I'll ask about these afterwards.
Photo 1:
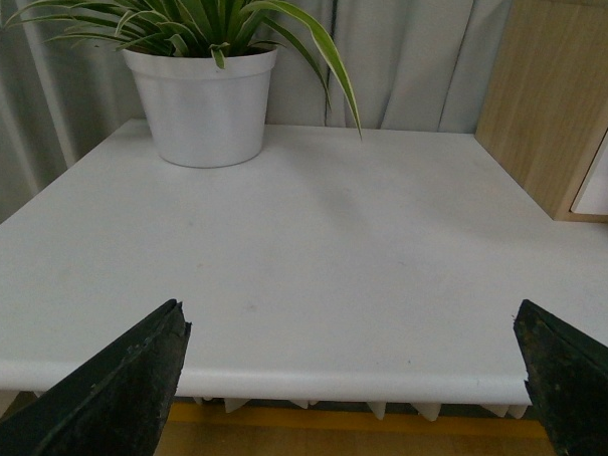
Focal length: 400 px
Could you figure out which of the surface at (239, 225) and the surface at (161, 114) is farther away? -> surface at (161, 114)
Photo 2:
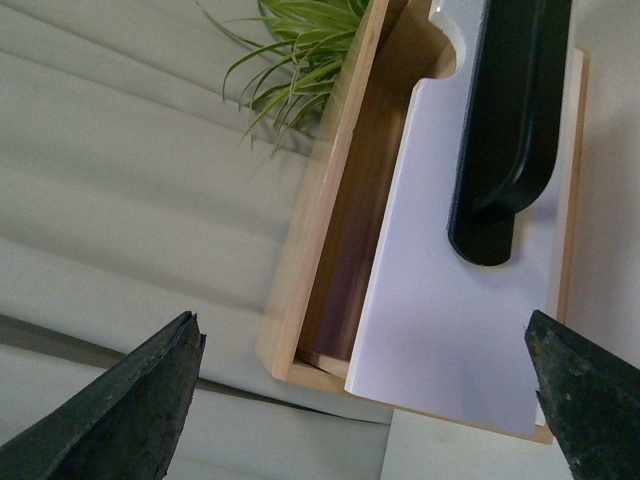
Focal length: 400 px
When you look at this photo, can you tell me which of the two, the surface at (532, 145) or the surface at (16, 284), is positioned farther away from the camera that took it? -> surface at (16, 284)
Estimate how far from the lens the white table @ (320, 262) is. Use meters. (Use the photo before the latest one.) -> 0.356
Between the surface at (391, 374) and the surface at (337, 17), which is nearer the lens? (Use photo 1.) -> surface at (391, 374)
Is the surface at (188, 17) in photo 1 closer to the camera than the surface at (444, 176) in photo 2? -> Nope
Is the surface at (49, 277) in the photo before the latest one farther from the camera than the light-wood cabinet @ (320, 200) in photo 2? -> Yep
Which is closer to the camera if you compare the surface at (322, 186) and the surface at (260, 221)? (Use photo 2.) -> surface at (322, 186)
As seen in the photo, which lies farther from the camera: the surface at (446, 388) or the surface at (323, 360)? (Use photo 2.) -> surface at (323, 360)
